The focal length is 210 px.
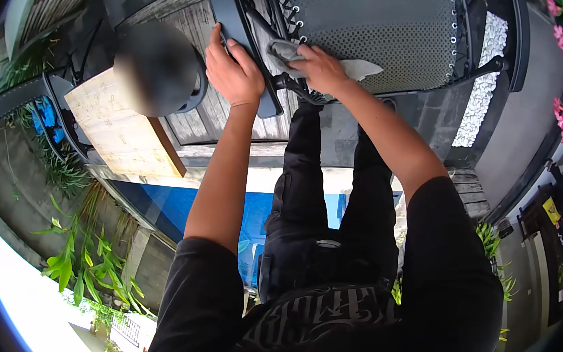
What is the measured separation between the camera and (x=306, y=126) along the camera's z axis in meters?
0.76

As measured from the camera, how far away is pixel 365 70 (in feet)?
1.49

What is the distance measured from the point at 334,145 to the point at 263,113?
837 millimetres

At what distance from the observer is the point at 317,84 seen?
404 millimetres

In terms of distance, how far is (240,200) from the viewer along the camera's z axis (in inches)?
12.37

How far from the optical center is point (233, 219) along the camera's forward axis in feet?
0.96

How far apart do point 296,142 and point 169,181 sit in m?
1.57

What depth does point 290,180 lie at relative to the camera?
65.8cm

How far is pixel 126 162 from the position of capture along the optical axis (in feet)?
2.50

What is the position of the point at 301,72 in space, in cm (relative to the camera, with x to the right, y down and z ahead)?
(4.3, -22.5, 41.3)

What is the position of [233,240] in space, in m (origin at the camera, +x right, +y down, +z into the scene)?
(-0.070, 0.095, 0.291)

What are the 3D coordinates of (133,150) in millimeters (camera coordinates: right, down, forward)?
(-603, -89, 684)

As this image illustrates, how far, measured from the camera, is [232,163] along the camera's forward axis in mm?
303

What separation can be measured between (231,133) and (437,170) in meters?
0.31

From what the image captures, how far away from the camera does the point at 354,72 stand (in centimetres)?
46.7
